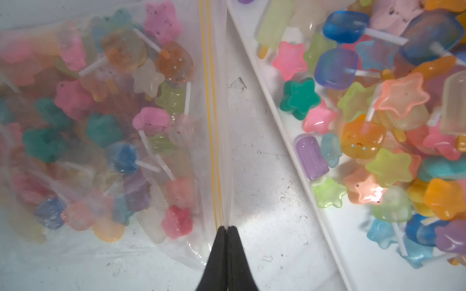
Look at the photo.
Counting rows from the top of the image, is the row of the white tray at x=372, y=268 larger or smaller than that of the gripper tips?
Larger
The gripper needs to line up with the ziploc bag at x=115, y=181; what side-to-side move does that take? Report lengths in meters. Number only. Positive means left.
+0.084
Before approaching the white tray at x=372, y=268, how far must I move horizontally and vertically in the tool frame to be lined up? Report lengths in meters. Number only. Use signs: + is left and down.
[-0.107, +0.045]
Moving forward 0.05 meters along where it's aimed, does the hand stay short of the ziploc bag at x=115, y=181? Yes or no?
No
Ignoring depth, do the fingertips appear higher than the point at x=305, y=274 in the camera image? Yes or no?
Yes
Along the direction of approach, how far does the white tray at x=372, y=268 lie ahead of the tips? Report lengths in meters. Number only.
0.007
